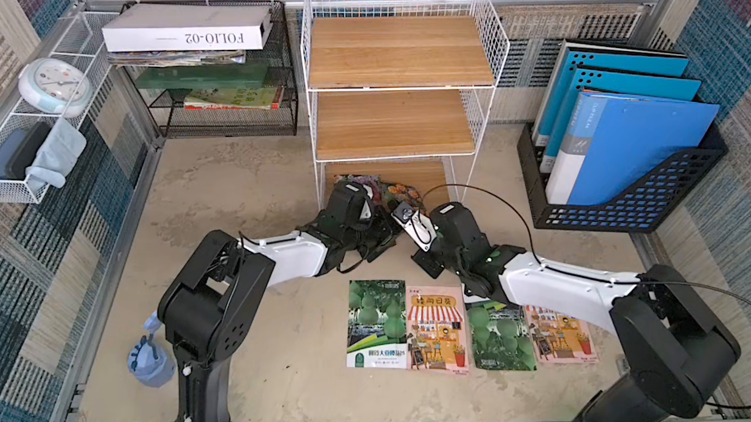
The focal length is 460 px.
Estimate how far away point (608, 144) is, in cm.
89.6
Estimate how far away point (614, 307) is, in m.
0.480
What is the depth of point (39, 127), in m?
0.693
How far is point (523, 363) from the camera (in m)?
0.851
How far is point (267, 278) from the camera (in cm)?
54.0
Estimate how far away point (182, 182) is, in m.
1.134
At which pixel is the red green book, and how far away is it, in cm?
(255, 97), 102.8 cm
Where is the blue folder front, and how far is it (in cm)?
(613, 143), 88.9 cm
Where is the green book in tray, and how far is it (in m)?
(251, 75), 1.033 m
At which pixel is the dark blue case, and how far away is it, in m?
(17, 150), 0.663 m
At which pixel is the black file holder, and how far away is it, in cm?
(643, 202), 94.0 cm
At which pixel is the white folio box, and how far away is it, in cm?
(143, 26), 80.8 cm
